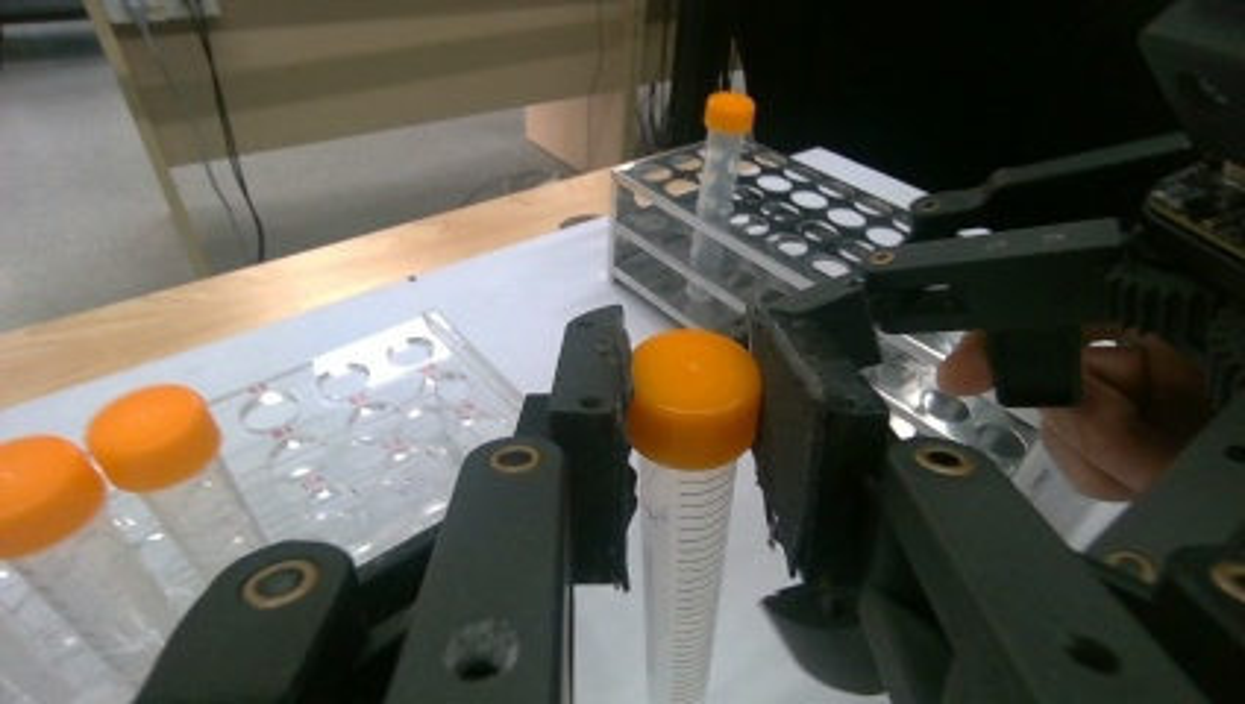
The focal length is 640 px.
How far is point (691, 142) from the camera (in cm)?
151.4
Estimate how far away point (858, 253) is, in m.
0.294
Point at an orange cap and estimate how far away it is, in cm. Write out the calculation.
Location: (154, 432)
Opposite edges: (130, 393), (175, 482)
Span in the image = sqrt((175 - 130)**2 + (482 - 393)**2) = 100 px
True span ~ 2.1 cm
Depth = focal length * true span / span in the image = 640 * 2.1 / 100 = 13.4 cm
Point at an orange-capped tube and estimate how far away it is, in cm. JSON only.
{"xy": [694, 409], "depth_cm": 8.9}
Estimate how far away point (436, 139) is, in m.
2.298
